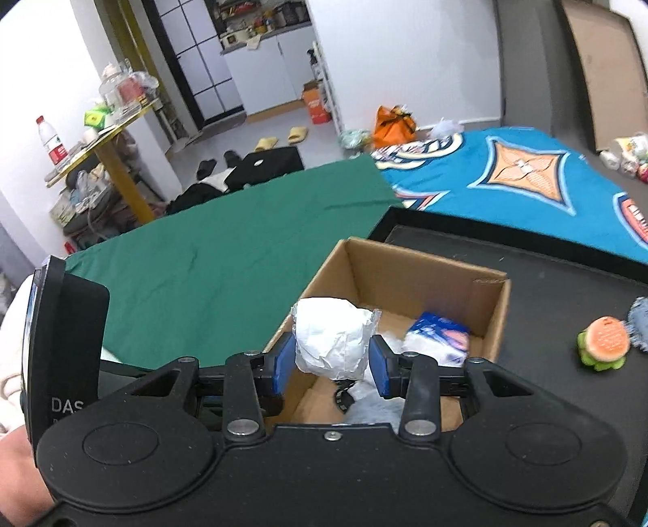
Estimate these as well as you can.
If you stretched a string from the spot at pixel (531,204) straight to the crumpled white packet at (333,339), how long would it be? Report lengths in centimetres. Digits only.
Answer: 41
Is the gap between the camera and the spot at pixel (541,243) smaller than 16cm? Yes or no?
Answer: no
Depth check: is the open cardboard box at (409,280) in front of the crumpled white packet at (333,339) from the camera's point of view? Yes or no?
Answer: no
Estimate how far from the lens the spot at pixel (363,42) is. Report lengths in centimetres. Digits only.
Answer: 109
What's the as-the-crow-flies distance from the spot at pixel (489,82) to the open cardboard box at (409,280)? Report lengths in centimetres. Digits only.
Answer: 155
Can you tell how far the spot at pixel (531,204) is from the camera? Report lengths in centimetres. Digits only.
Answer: 38
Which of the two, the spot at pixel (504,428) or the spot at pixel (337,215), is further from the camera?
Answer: spot at pixel (337,215)
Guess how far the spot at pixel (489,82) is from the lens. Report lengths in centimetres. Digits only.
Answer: 120
